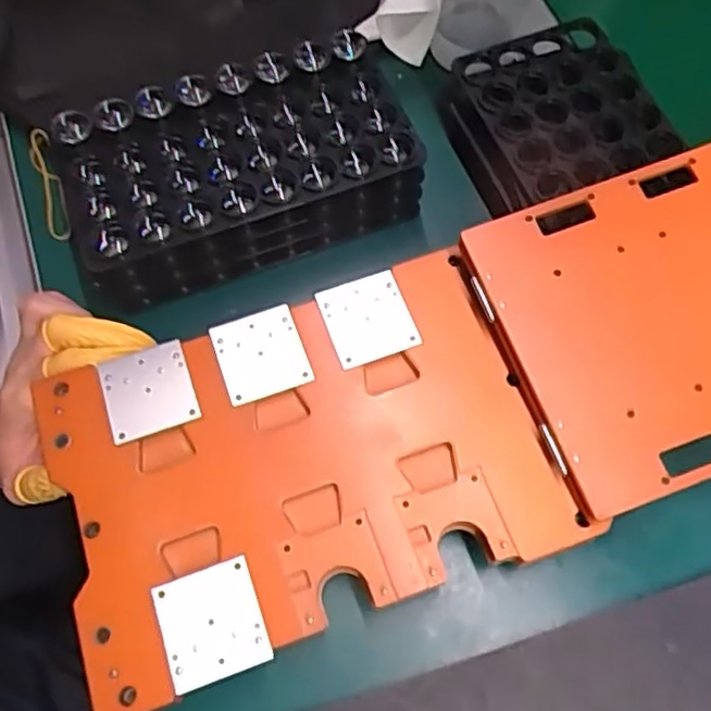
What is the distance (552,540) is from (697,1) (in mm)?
913

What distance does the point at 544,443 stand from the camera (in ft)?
1.154

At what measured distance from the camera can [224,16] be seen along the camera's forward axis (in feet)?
1.654

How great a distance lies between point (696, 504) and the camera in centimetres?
36.8

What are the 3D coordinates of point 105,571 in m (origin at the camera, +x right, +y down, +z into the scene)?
(-0.116, 0.100, 0.333)

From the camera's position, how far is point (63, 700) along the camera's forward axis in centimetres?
50.1

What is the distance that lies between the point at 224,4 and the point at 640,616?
1.532 ft

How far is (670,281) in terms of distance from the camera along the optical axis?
0.364m

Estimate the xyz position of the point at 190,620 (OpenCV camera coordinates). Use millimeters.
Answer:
(-74, 120, 323)

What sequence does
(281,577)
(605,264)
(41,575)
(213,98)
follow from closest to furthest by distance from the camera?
(281,577) → (605,264) → (213,98) → (41,575)

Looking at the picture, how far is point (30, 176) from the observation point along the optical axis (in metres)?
0.467

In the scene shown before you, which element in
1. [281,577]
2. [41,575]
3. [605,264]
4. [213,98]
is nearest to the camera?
[281,577]

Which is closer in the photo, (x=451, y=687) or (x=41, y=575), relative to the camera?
(x=451, y=687)

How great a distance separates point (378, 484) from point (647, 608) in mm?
145

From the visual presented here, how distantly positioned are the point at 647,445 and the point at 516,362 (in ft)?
0.237

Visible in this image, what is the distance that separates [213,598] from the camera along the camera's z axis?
32.8 centimetres

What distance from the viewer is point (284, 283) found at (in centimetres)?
44.8

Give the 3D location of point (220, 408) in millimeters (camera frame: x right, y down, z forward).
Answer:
(-69, 27, 365)

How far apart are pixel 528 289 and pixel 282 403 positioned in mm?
140

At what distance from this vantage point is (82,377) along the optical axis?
371 millimetres

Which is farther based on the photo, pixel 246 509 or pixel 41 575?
pixel 41 575

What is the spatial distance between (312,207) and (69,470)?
189mm
